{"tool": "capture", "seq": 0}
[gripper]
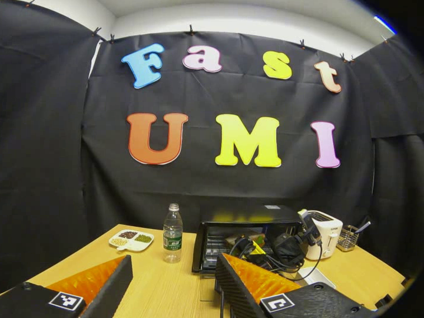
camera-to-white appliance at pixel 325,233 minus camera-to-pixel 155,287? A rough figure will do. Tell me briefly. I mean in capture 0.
0.14 m farther.
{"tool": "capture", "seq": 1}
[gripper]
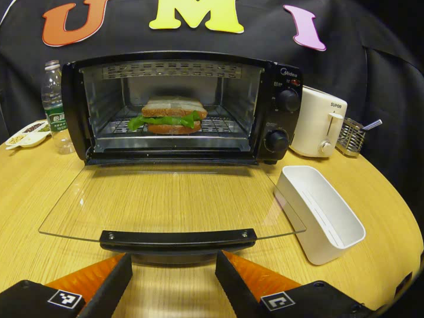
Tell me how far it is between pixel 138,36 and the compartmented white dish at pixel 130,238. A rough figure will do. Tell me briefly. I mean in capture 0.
Roughly 1.37 m in a straight line.
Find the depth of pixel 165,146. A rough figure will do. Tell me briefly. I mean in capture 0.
Estimated at 0.94 m.
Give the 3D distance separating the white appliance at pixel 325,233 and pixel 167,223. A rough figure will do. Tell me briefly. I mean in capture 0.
approx 0.54 m
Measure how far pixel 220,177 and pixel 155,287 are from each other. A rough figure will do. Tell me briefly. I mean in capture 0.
Straight line: 0.67 m.
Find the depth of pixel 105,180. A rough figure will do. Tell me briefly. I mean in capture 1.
That's 0.25 m.
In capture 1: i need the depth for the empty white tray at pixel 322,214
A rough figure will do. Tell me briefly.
Close to 0.23 m.
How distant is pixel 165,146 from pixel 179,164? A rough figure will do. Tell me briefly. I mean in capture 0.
approx 0.13 m
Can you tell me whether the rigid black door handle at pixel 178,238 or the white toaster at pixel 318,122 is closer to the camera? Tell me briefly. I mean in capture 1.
the rigid black door handle
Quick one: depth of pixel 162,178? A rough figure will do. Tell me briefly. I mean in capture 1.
0.27 m or so.
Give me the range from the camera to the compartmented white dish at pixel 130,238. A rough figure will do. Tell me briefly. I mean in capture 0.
It's 0.61 m away.
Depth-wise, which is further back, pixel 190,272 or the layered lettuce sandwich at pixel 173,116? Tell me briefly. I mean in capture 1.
I'd go with the layered lettuce sandwich at pixel 173,116.
